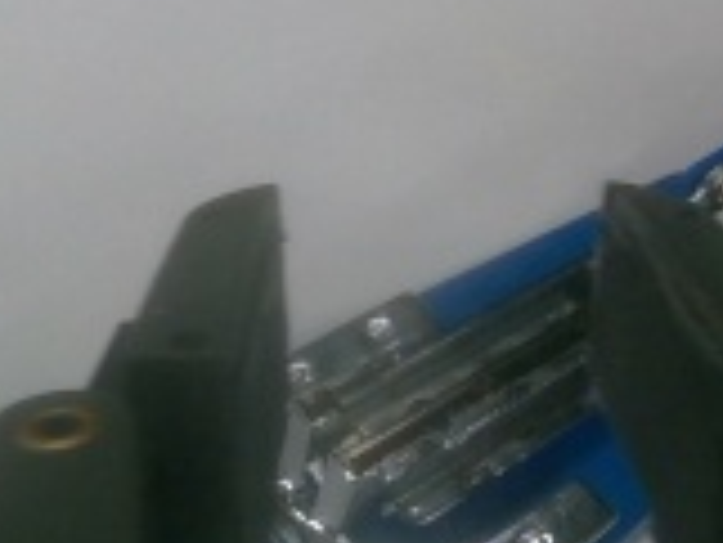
Q1. Am I right that the point at (249,253) is closer to the camera than the point at (433,477), or not? (Y/N)
A1. Y

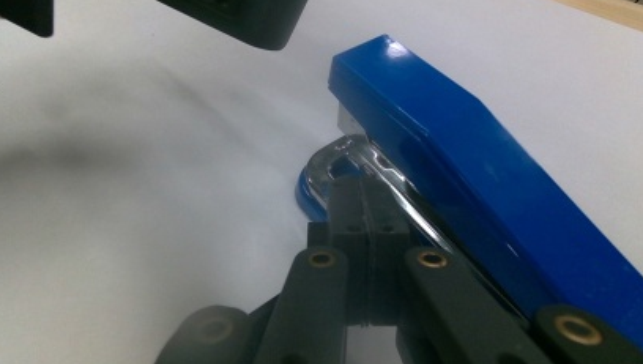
Q2. Am I right that the point at (41,161) is closer to the camera than the point at (290,63), or not? (Y/N)
A2. Y

